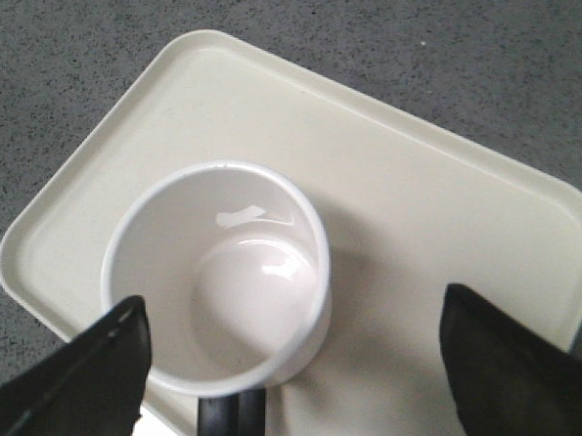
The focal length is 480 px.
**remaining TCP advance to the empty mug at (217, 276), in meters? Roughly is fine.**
I'd say 0.15 m.

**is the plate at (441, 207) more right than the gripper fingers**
Yes.

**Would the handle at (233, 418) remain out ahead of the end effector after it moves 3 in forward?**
No.

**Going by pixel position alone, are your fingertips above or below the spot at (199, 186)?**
In the image, the fingertips are below the spot at (199, 186).

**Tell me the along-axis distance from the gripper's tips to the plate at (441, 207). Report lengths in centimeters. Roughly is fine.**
About 16 cm, forward only.

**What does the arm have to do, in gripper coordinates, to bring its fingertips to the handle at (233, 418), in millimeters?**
In the end effector's frame, the offset from the fingertips to the handle at (233, 418) is 28 mm to the left, 91 mm down and 62 mm forward.

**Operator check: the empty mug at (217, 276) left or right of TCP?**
Left, judging by the image.

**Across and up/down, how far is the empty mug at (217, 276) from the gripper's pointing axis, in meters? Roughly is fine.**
The gripper should go 0.05 m to the left and 0.07 m down.

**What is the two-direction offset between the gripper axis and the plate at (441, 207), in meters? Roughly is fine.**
The in-plane displacement from the gripper axis to the plate at (441, 207) amounts to 0.08 m to the right and 0.03 m down.

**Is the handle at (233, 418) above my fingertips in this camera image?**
No.

